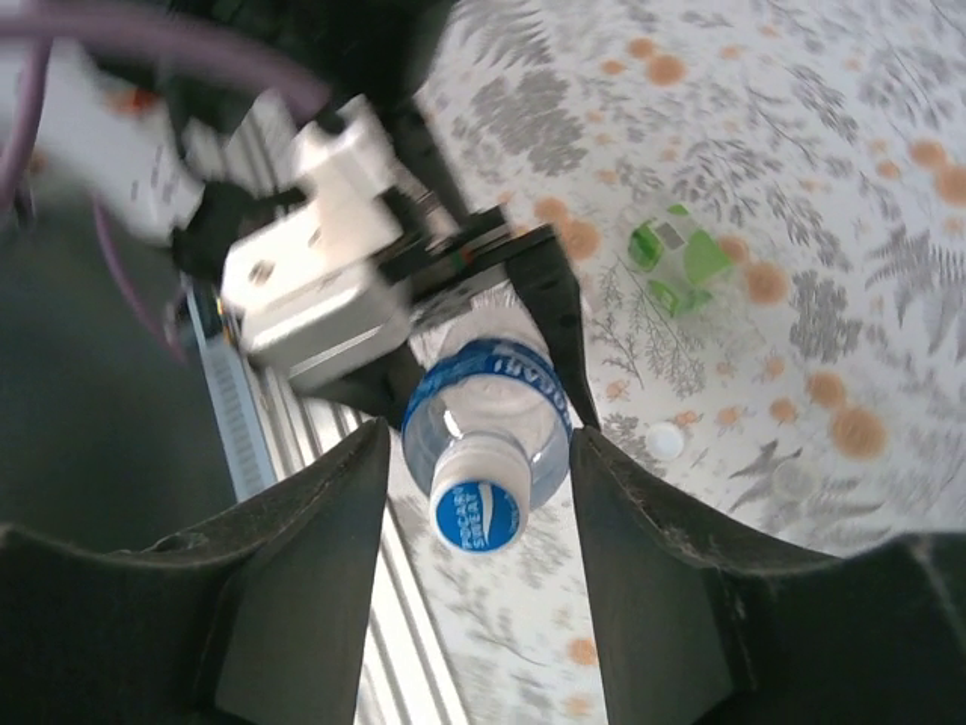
1. Which would a tape measure from the camera show a smaller reading for, the loose white cap seen at [664, 441] or the bottle cap seen at [482, 506]?
The bottle cap
2. If the green-labelled bottle seen at [675, 256] is handed over to where the bottle cap seen at [482, 506] sits, which way does it travel in the image, left or right?
Left
3. Split the photo with one vertical cut so the bottle cap seen at [482, 506] and the loose white cap seen at [664, 441] land in different parts: is the loose white cap seen at [664, 441] in the left or right part?
Right
